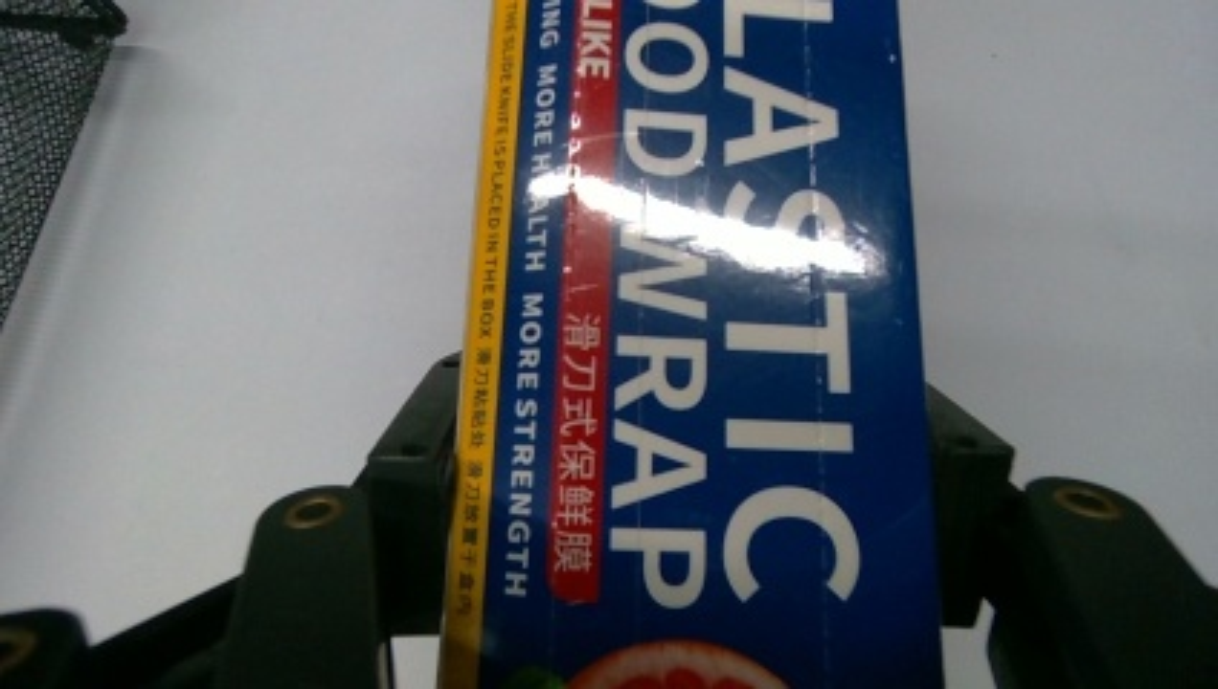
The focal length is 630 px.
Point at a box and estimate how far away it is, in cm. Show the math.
Location: (690, 549)
Edges: (466, 344), (917, 344)
Span in the image = 917 - 466 = 451 px
Actual span ~ 5.4 cm
Distance = focal length * actual span / span in the image = 630 * 5.4 / 451 = 7.5 cm
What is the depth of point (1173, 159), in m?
0.211
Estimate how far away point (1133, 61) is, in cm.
22.0
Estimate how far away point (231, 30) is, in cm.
26.7
